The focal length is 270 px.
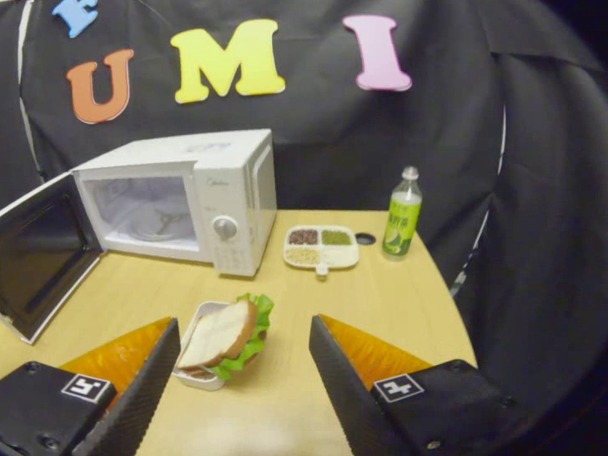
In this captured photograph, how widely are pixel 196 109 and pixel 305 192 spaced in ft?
1.504

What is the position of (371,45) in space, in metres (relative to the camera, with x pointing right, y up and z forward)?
(0.252, 0.603, 0.605)

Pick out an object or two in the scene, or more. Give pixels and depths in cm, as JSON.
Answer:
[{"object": "microwave", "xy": [226, 195], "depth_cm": 39.8}, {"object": "wooden table", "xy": [393, 311], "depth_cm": 41.8}, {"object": "white container", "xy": [203, 383], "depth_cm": 26.2}, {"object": "green bottle", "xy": [403, 212], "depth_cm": 48.6}]

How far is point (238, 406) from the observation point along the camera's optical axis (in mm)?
258

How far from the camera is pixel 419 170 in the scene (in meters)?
0.796

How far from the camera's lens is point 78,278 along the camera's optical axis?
17.02 inches

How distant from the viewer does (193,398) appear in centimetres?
25.7

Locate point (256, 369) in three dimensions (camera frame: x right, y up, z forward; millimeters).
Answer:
(-52, -222, 316)

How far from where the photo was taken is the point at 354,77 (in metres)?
0.663

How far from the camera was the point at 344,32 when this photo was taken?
0.591 meters

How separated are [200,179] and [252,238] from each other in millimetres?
144

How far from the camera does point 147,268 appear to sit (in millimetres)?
505

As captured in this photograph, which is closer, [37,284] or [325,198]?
[37,284]

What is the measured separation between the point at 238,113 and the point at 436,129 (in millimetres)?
631

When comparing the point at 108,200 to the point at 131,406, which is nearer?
the point at 131,406

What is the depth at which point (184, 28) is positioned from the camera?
557 millimetres

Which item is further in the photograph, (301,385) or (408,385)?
(301,385)

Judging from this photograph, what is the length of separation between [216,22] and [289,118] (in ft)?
1.473
